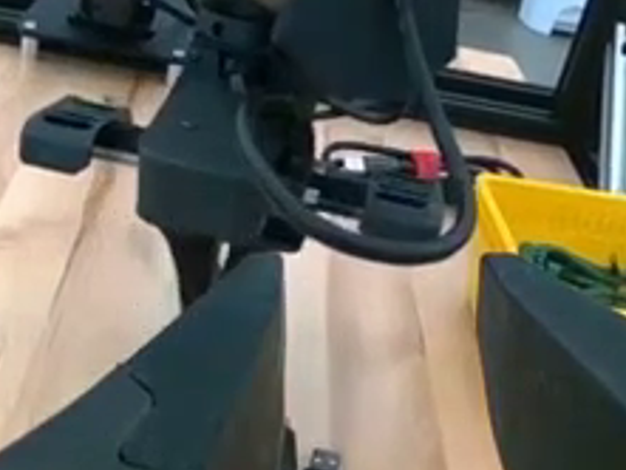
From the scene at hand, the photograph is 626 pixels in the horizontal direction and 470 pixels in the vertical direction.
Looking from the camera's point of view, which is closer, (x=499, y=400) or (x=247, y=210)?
(x=499, y=400)

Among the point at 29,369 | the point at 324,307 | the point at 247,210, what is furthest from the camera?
the point at 324,307

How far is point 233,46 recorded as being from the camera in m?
0.359

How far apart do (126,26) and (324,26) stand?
1.379ft

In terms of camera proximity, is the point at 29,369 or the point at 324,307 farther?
the point at 324,307

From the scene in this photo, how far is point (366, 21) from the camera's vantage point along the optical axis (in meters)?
0.291

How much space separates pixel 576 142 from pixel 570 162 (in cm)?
1.8

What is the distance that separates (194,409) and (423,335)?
42.5 cm

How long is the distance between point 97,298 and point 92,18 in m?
0.293

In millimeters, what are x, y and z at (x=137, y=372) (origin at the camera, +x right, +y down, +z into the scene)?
(-14, 11, 76)

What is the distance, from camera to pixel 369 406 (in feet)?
1.425

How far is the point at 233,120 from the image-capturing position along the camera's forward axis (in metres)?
0.348

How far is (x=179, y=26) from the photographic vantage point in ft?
2.291

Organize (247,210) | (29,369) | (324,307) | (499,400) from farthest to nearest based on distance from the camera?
(324,307) → (29,369) → (247,210) → (499,400)

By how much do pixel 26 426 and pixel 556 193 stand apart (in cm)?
29.1

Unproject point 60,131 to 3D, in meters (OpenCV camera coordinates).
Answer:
(-0.110, -0.045, 0.396)

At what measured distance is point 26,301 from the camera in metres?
0.442

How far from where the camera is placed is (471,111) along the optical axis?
717 millimetres

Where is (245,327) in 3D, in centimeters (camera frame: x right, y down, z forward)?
(-0.6, 0.8, 8.5)

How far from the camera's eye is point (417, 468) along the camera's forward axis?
16.11 inches

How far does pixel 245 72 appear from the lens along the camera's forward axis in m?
0.361

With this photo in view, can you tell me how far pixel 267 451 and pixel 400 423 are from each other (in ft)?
1.140
